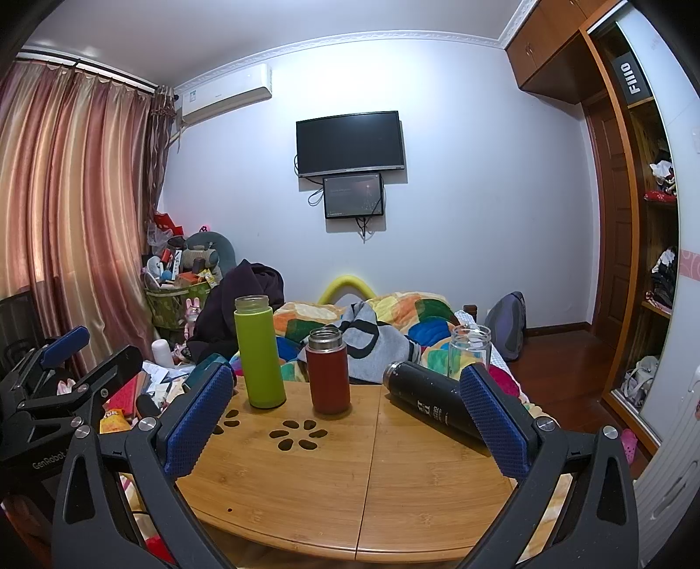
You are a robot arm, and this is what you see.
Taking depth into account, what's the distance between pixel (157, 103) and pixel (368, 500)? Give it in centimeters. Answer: 287.4 cm
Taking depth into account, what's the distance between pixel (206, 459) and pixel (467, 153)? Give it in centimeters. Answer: 208.0 cm
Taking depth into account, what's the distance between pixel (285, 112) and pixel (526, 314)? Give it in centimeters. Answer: 246.4 cm
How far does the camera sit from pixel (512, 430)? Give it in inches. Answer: 2.6 in
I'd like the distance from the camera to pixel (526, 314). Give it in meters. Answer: 1.791 m
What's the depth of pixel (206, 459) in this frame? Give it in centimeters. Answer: 26.8 cm
